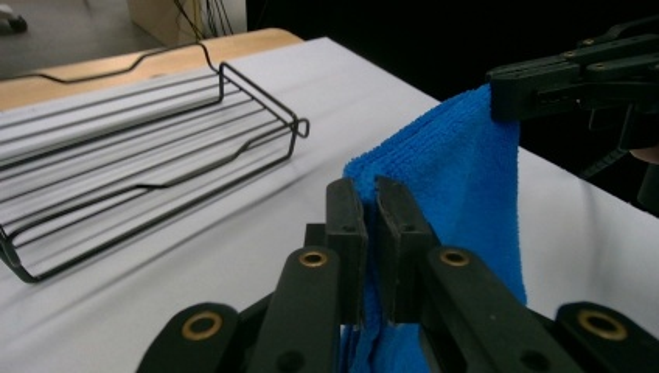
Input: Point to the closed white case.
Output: closed white case not visible
